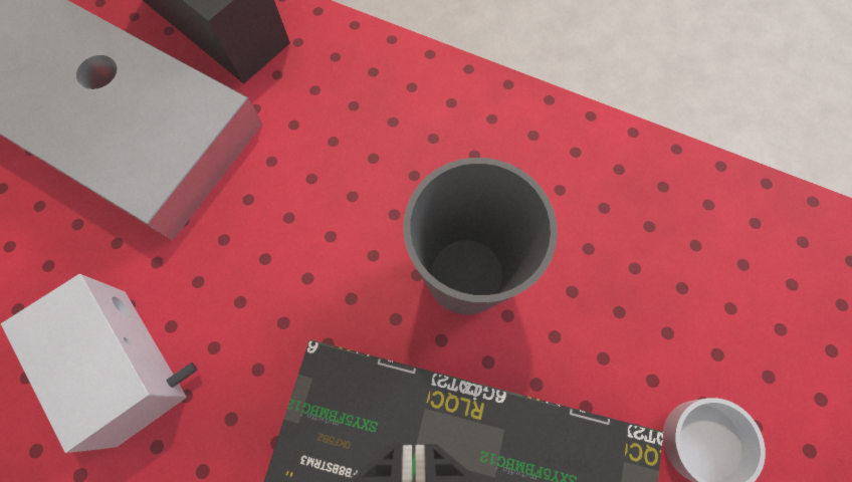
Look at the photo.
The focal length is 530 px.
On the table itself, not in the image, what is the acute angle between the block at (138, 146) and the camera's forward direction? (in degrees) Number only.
59
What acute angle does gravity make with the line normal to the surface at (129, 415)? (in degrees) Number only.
89
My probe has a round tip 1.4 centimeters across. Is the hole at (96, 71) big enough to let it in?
Yes
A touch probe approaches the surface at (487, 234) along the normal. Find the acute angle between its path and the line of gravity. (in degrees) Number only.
83
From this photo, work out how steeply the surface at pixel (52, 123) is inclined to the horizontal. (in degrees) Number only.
0
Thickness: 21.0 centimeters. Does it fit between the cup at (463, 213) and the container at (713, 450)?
No
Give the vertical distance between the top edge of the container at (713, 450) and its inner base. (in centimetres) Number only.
1.5
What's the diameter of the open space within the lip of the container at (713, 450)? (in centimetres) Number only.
4.0
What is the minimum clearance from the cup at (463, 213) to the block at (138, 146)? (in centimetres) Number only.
13.6
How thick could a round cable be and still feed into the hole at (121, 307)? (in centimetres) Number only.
1.4
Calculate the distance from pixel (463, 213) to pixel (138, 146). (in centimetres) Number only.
19.2
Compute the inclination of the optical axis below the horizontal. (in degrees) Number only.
72
